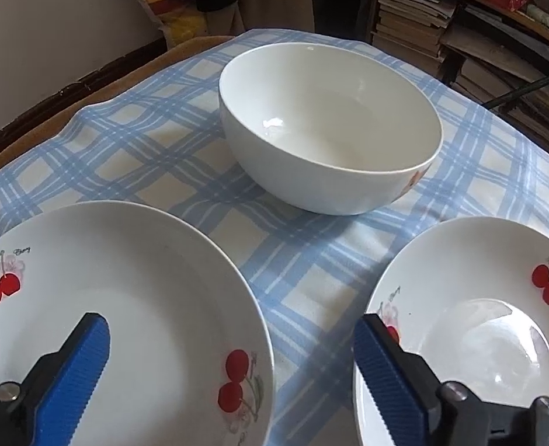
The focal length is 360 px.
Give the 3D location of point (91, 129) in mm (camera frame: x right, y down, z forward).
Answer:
(-152, -80, 269)

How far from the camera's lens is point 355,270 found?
188 mm

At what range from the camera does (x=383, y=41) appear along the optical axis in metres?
0.839

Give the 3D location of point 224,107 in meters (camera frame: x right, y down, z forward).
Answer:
(-0.025, -0.059, 0.177)

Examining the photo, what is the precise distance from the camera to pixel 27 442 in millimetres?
50

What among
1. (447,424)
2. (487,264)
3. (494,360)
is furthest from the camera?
(487,264)

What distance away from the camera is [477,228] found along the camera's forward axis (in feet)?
0.622

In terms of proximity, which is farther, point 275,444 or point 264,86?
point 264,86

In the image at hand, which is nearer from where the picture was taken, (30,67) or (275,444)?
(275,444)

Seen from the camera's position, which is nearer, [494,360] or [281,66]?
[494,360]

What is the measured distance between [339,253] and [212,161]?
10.6 centimetres

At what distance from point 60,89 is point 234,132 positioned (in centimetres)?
99.1

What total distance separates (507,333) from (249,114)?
0.693ft

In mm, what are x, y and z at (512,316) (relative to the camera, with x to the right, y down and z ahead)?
(149, 56, 182)

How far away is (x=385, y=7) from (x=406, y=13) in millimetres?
55

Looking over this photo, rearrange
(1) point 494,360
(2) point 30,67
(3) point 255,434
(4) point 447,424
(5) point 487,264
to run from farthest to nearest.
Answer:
1. (2) point 30,67
2. (5) point 487,264
3. (1) point 494,360
4. (3) point 255,434
5. (4) point 447,424

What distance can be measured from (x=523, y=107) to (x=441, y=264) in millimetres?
865

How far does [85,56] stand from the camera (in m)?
0.879

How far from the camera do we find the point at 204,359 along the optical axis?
156 millimetres

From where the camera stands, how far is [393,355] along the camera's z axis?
0.296 ft

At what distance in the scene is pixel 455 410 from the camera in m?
0.067

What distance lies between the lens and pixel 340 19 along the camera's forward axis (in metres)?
0.890

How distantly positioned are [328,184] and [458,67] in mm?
877
